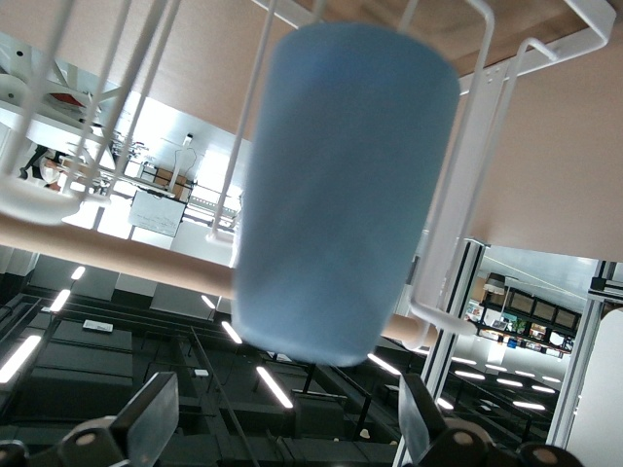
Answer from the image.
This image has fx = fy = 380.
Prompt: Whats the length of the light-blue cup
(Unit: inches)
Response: around 4 inches

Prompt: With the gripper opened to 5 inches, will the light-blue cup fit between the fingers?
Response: yes

